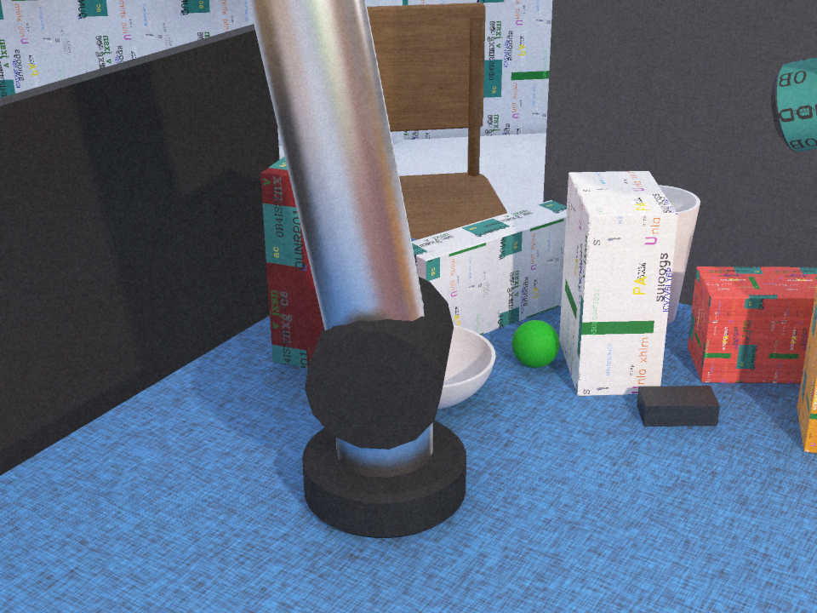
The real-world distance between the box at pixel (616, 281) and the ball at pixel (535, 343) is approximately 10 centimeters.
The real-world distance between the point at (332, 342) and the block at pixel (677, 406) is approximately 31 centimeters.
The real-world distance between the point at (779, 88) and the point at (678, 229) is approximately 33 centimeters.
